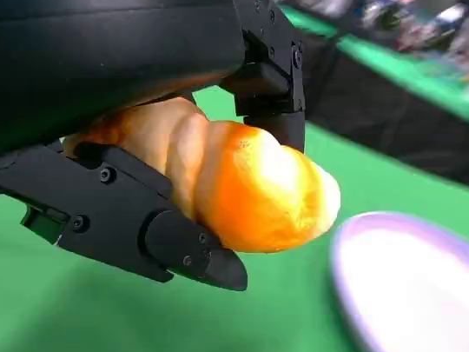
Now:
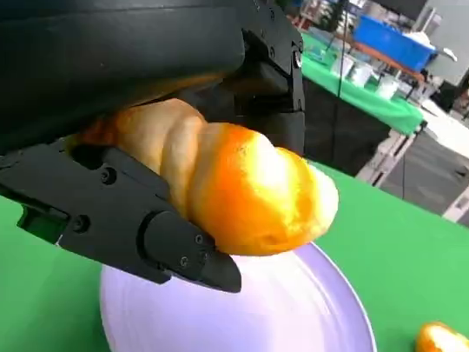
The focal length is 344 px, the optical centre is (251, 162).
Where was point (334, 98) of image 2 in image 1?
[464, 124]
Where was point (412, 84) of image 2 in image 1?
out of view
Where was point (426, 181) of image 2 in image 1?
out of view
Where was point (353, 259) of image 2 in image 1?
out of view
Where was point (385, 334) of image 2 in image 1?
out of view
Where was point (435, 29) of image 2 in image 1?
out of view
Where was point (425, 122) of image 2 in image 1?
out of view
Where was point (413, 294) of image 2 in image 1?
out of view
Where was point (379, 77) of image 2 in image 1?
out of view
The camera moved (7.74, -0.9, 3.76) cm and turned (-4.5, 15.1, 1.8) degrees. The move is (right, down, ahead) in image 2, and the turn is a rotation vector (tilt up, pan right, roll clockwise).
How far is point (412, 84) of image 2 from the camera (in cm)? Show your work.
Match in image 1: out of view, so can't triangulate
Estimated depth ≈ 109.9 cm
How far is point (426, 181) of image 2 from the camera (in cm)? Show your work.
Match in image 1: out of view, so can't triangulate
Estimated depth ≈ 297.1 cm
